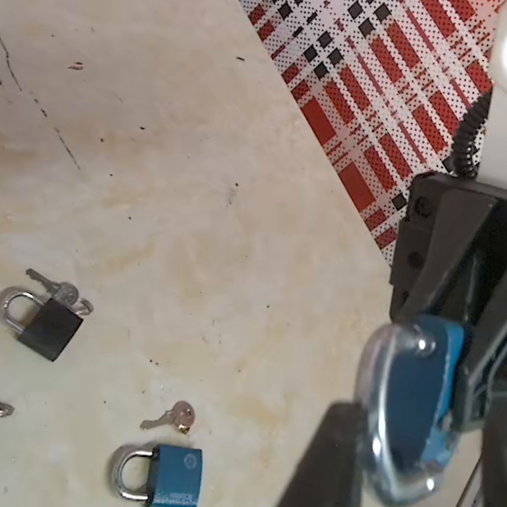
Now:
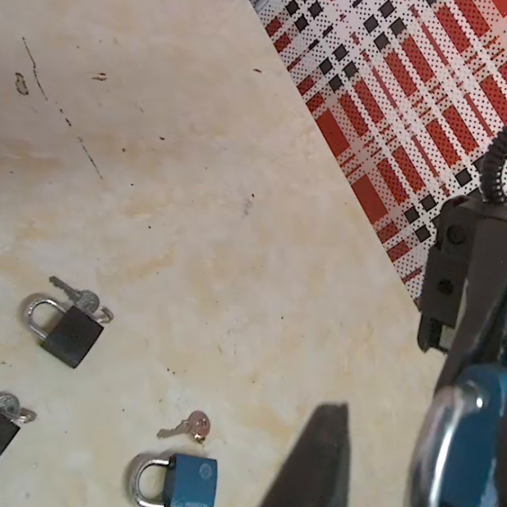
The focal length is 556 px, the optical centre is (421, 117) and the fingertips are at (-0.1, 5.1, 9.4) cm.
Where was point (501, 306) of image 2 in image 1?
[461, 270]
